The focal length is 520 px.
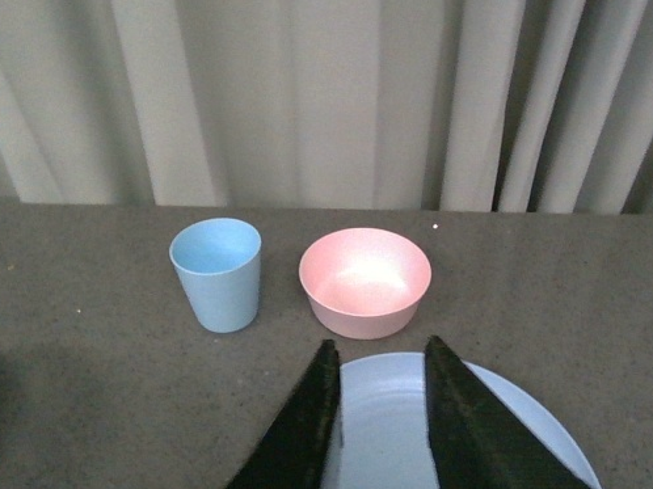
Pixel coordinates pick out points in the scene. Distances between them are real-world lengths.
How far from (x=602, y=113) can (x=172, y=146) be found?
45.5 centimetres

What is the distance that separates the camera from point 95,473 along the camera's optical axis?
37.1cm

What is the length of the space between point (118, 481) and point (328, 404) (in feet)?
1.147

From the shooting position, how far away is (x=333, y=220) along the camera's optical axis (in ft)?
2.001

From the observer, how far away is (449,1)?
1.651 feet

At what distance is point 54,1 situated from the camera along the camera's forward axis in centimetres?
49.6

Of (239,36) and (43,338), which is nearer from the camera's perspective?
(43,338)

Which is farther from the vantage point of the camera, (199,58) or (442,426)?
(199,58)

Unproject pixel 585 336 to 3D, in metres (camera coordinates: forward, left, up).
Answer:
(0.464, -0.233, -0.083)

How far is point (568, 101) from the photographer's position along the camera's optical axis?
53.9 cm

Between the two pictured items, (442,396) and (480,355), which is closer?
(442,396)

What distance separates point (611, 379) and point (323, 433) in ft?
1.420

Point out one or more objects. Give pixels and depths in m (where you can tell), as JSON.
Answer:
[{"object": "plate", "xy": [390, 451]}, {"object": "cup", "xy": [217, 272]}, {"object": "pink bowl", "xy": [363, 279], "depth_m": 0.518}]

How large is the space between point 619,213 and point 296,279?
0.414m

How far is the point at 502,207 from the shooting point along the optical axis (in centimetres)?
62.2

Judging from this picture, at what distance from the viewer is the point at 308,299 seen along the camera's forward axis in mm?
462

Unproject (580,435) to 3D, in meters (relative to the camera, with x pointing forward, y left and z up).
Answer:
(0.385, -0.189, -0.143)

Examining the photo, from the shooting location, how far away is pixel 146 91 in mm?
536
